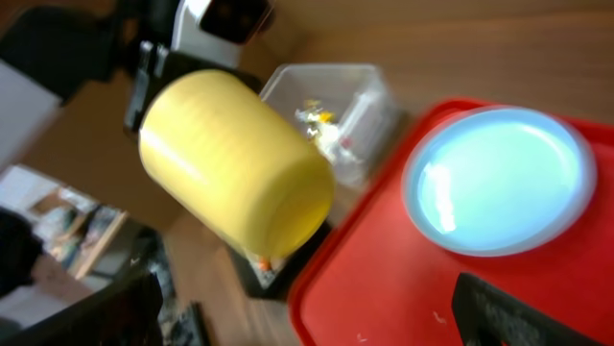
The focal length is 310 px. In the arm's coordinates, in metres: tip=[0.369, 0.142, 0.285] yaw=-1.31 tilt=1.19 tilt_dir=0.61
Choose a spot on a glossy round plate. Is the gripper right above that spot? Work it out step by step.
Glossy round plate: at (500, 177)
Spot straight below the gripper: below the image
Offset right in the image ≈ 0.046 m
Offset up in the image ≈ 0.178 m
Image right, in the arm's axes = (cos(yaw), sin(yaw)) = (cos(-1.31), sin(-1.31)) = (0.258, -0.966)
Image up, in the arm's axes = (-sin(yaw), cos(yaw)) = (0.966, 0.258)
Move = offset right * image right + offset up * image up = 0.046 * (0.258, -0.966) + 0.178 * (0.966, 0.258) = (0.184, 0.001) m
Target = tip + move = (0.369, 0.142) + (0.184, 0.001) = (0.553, 0.143) m
Length of the move = sqrt(0.184^2 + 0.001^2) = 0.184 m
Lined up (within 0.02 m)? 0.184 >= 0.02, so no
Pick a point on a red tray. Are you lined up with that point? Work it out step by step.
Red tray: at (374, 286)
Spot straight below the gripper: below the image
Offset right in the image ≈ -0.136 m
Offset up in the image ≈ 0.092 m
Image right, in the arm's axes = (cos(yaw), sin(yaw)) = (cos(-1.31), sin(-1.31)) = (0.258, -0.966)
Image up, in the arm's axes = (-sin(yaw), cos(yaw)) = (0.966, 0.258)
Move = offset right * image right + offset up * image up = -0.136 * (0.258, -0.966) + 0.092 * (0.966, 0.258) = (0.054, 0.155) m
Target = tip + move = (0.369, 0.142) + (0.054, 0.155) = (0.423, 0.297) m
Length of the move = sqrt(0.054^2 + 0.155^2) = 0.164 m
Lined up (within 0.02 m)? 0.164 >= 0.02, so no
